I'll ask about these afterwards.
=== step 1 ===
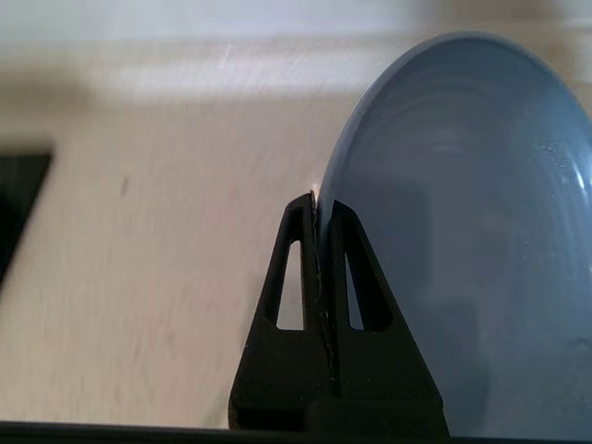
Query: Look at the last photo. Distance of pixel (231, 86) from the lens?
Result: ~14.1 inches
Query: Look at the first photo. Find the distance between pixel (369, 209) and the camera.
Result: ~6.2 inches
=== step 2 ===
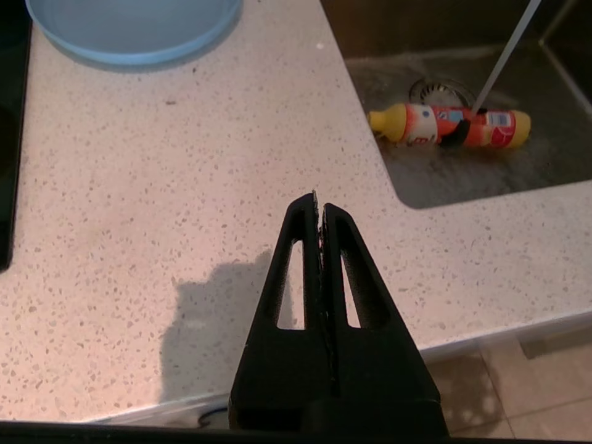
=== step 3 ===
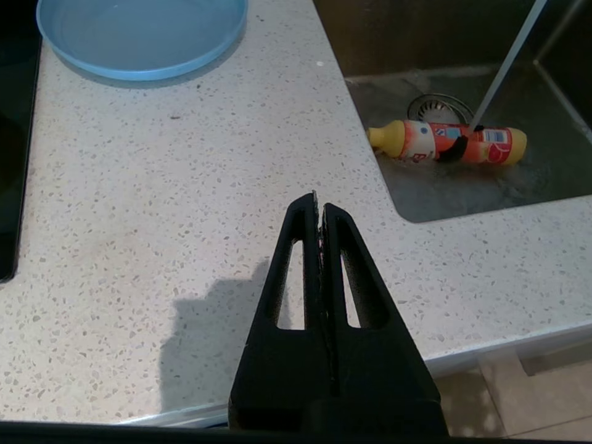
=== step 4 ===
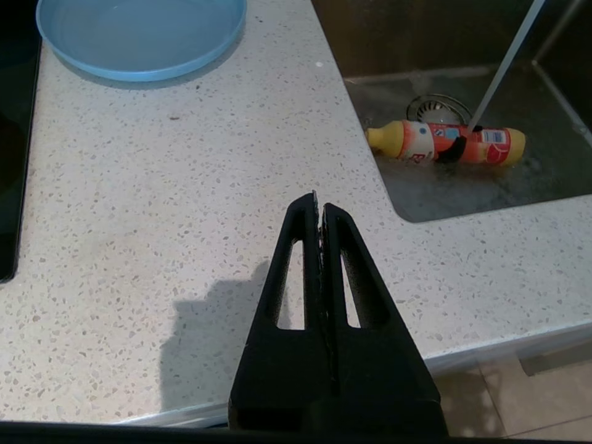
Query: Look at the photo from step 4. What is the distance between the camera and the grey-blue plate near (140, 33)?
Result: ~15.2 inches
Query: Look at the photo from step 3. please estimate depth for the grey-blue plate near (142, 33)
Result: ~15.1 inches
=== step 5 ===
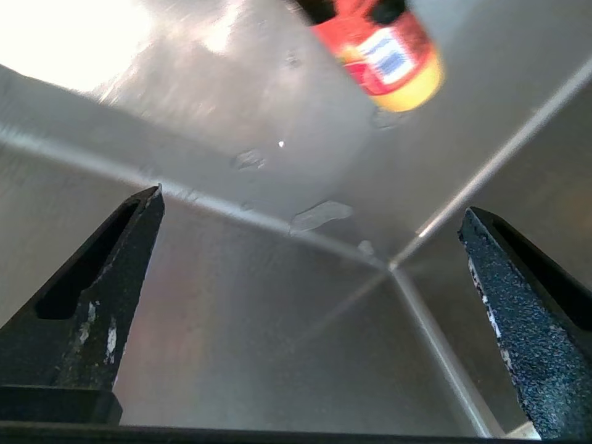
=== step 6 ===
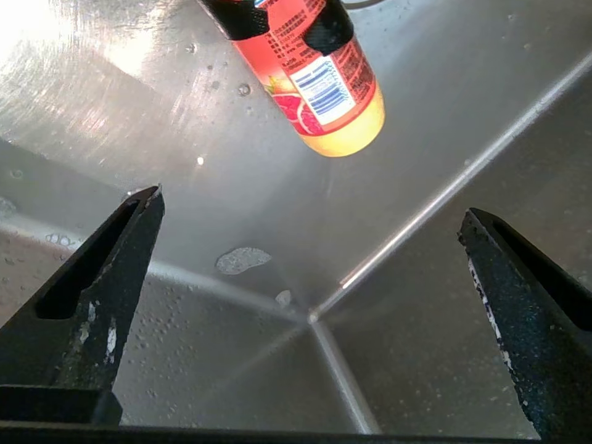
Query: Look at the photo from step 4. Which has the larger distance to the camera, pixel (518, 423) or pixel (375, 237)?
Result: Pixel (518, 423)
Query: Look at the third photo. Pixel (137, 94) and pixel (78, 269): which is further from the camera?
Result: Pixel (137, 94)
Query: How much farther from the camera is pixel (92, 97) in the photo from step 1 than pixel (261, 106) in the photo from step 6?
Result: 4.1 inches
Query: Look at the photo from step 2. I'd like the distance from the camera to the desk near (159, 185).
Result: ~11.5 inches
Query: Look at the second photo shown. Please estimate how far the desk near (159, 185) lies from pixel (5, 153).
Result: ~4.6 inches
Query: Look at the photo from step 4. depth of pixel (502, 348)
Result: ~11.4 inches
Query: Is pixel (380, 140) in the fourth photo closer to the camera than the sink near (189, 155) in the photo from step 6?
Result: No
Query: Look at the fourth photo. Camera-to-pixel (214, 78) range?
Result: ~14.5 inches
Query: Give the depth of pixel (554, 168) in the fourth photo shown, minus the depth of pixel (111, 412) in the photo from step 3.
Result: 17.8 inches
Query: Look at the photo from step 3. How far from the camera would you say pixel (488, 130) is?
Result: ~24.5 inches
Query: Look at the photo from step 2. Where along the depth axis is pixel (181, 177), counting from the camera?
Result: ~11.7 inches
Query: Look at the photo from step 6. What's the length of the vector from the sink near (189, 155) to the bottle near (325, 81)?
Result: ~4.2 inches
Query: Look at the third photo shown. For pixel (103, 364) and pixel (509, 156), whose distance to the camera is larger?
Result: Pixel (509, 156)
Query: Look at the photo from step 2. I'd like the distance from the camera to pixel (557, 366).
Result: ~44.8 inches
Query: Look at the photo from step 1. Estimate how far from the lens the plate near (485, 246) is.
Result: ~7.2 inches
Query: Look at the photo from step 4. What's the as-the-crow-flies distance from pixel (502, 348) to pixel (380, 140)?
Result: ~15.4 inches
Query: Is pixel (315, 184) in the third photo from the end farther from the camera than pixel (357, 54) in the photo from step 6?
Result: Yes
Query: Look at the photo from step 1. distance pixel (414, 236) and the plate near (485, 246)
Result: ~1.6 inches
